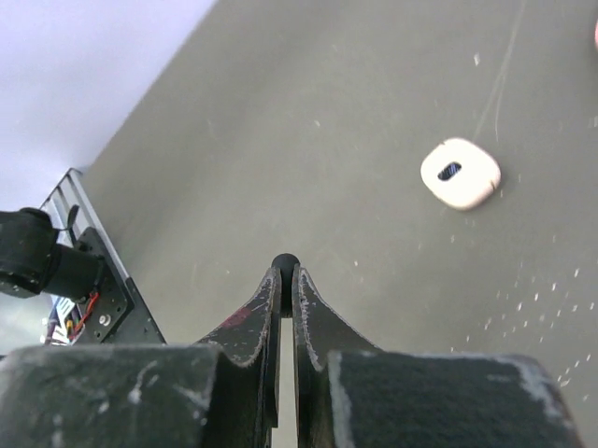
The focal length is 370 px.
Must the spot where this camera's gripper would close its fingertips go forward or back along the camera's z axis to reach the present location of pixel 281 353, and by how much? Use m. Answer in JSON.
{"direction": "back", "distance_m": 0.075}

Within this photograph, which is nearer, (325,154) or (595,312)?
(595,312)

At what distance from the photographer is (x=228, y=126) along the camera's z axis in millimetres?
483

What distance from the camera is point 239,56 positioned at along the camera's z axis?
53.8 cm

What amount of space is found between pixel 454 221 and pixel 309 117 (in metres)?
0.205

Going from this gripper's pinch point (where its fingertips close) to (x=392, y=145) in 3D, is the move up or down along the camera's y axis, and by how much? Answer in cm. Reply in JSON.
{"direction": "up", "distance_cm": 9.5}

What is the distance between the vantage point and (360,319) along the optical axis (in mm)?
288

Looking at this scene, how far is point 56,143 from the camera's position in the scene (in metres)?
0.654

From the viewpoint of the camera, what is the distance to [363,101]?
1.232ft

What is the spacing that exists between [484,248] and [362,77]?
0.227 meters

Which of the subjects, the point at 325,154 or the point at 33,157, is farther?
the point at 33,157

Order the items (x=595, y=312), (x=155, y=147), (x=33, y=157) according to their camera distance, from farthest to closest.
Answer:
1. (x=33, y=157)
2. (x=155, y=147)
3. (x=595, y=312)

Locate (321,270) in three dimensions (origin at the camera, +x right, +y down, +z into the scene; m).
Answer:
(0.020, 0.038, 0.323)

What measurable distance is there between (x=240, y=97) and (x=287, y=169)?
6.52 inches

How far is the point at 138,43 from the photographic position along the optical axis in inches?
25.72

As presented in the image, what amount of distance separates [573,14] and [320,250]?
282 mm

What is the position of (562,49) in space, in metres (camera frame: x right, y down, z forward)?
(0.209, -0.140, 0.286)

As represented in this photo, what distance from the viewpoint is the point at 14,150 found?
0.621 meters

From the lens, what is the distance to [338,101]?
0.394 m

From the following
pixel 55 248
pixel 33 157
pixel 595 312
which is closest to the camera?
pixel 595 312

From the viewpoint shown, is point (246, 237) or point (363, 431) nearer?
point (363, 431)

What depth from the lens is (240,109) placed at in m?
0.483

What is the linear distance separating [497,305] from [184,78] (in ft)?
1.859

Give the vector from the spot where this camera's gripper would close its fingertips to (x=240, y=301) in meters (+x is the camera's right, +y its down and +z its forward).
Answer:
(-0.053, 0.053, 0.208)

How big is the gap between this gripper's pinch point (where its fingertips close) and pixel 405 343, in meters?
0.154

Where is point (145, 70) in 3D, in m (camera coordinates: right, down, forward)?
(-0.287, -0.293, 0.679)

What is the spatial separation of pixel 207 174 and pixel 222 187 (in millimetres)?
41
